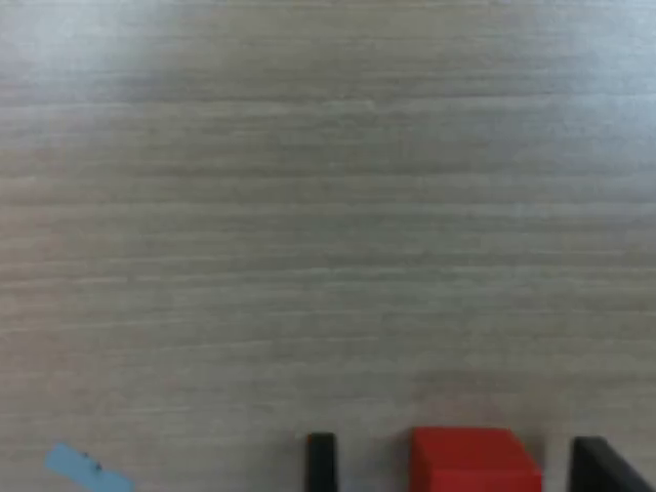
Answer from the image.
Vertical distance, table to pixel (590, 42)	0.0 centimetres.
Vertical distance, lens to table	15.7 centimetres.
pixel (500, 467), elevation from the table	2.3 centimetres.
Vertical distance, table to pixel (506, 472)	2.5 centimetres.
